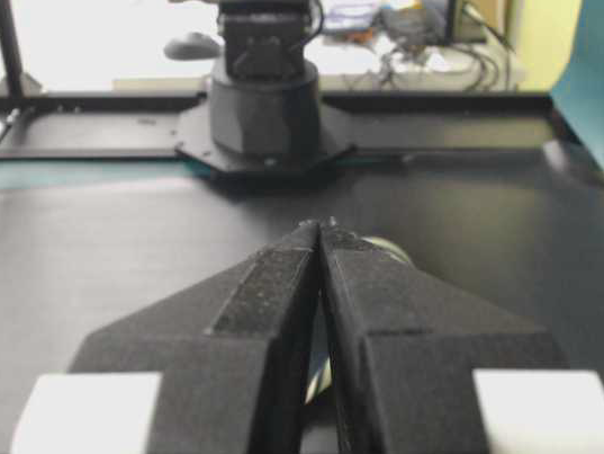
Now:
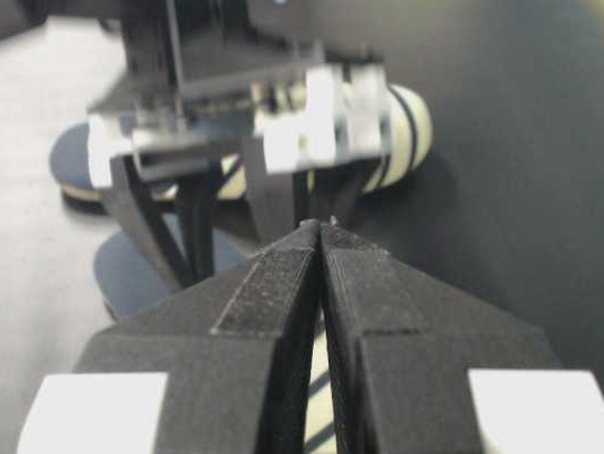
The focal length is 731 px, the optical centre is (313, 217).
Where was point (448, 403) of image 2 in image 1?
on the gripper
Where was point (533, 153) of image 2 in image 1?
hidden
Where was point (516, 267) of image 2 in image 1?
out of view
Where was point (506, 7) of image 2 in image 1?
[568, 264]
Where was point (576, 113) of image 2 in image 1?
out of view
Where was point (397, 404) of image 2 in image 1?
on the gripper
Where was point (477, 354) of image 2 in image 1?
on the gripper
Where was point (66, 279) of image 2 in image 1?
out of view
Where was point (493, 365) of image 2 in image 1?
on the gripper
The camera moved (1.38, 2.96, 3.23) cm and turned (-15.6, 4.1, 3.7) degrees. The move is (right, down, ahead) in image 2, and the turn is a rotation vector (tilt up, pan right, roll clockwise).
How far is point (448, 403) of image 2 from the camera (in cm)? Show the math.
Match in image 1: it moves with the camera, so can't triangulate
Depth by eye ≈ 7.0 cm
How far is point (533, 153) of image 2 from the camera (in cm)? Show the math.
Match in image 1: hidden, so can't triangulate
Depth by eye ≈ 50.9 cm
